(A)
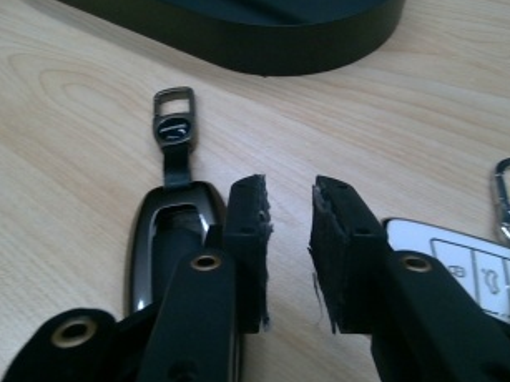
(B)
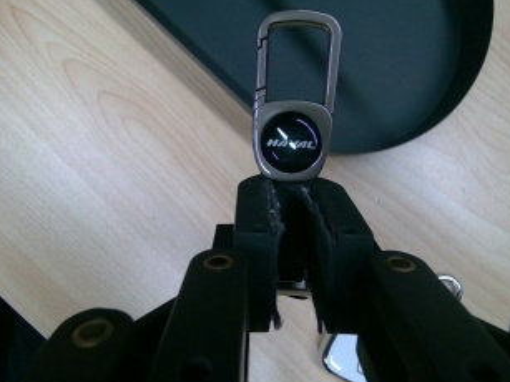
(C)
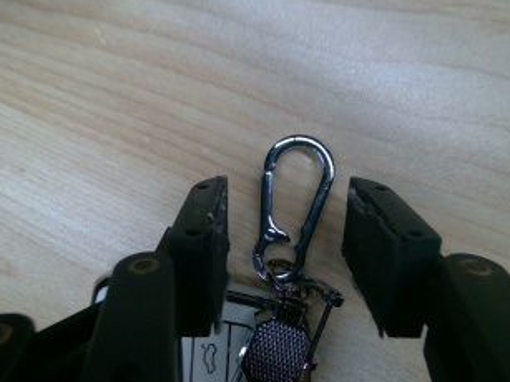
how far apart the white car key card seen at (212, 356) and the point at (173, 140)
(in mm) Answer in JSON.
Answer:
{"answer_mm": 66}
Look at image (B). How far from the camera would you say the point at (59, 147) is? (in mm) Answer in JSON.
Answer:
{"answer_mm": 228}
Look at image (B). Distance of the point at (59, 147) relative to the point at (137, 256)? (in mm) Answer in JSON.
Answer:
{"answer_mm": 85}
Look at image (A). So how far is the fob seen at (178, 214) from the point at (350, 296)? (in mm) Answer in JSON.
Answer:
{"answer_mm": 82}
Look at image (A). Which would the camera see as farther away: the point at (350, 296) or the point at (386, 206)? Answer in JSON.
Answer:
{"answer": "point at (386, 206)"}
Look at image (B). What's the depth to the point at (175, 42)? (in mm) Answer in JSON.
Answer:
{"answer_mm": 226}
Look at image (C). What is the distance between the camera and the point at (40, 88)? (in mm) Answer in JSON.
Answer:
{"answer_mm": 116}
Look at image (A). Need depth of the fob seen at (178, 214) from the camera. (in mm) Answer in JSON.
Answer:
{"answer_mm": 140}
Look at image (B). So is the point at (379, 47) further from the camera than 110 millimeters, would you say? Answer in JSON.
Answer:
{"answer": true}
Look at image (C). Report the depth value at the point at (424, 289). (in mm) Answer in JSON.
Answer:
{"answer_mm": 72}
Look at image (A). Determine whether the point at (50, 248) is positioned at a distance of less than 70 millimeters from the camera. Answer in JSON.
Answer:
{"answer": false}
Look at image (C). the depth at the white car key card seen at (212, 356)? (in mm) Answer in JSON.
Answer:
{"answer_mm": 103}
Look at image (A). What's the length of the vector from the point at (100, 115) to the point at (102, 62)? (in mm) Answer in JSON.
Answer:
{"answer_mm": 44}
